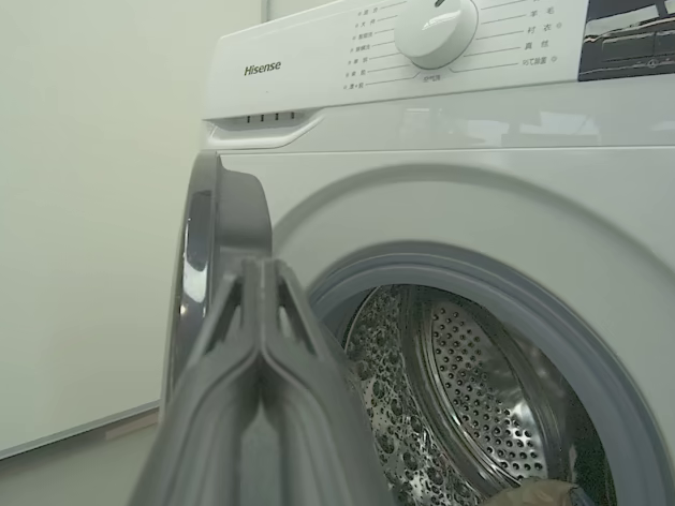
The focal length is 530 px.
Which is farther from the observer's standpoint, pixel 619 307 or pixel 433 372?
pixel 433 372

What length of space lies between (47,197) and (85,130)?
16.6cm

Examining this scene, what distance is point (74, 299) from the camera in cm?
107.9

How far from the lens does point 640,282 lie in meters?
0.295

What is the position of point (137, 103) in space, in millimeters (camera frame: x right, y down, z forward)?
(-448, -339, 1125)

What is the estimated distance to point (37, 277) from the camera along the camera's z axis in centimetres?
101.7

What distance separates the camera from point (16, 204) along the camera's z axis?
97.0 centimetres

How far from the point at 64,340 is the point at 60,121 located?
0.471m

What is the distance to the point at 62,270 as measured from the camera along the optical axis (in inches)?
41.44

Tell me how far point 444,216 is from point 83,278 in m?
0.961

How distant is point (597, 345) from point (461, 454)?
0.141 metres

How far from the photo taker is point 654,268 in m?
0.289

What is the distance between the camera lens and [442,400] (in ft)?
1.384

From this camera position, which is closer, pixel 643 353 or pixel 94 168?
pixel 643 353

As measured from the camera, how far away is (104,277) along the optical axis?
1120 mm

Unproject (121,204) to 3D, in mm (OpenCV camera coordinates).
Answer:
(-484, -109, 1129)

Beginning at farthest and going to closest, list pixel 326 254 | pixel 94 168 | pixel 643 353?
pixel 94 168 → pixel 326 254 → pixel 643 353

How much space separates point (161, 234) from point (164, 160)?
0.575 ft

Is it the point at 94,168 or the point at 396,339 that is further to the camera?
the point at 94,168

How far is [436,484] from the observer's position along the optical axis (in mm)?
422

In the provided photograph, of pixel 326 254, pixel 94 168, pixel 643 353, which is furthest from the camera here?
pixel 94 168

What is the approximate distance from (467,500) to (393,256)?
185mm

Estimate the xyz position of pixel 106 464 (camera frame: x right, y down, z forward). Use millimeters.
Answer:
(-506, 469, 1123)
